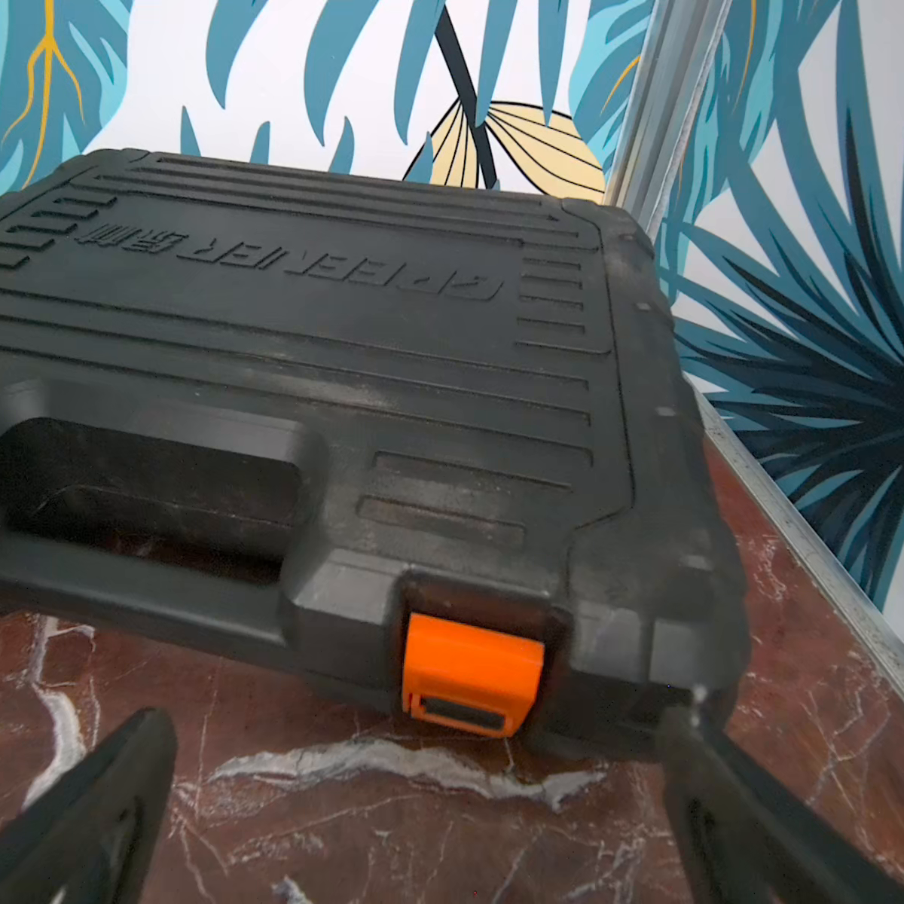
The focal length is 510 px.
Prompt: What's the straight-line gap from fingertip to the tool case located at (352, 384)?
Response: approx 4.5in

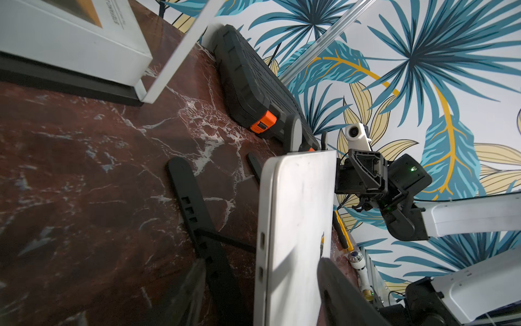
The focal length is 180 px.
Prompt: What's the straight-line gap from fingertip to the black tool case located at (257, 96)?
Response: approx 11.8in

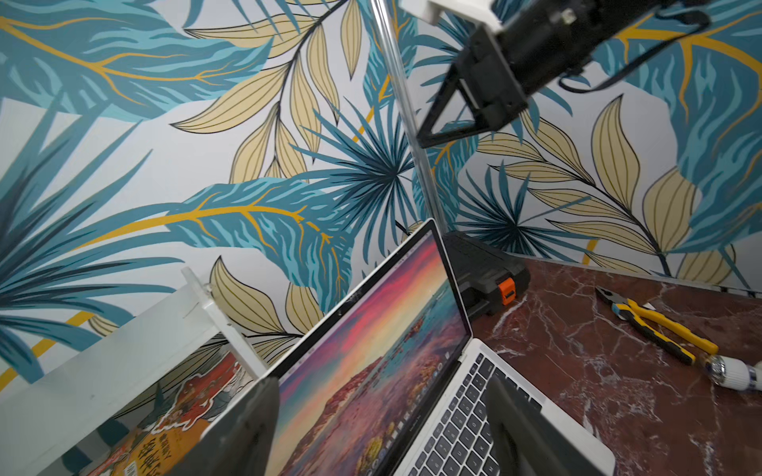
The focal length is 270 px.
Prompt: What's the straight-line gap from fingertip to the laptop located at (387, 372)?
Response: approx 9.2in

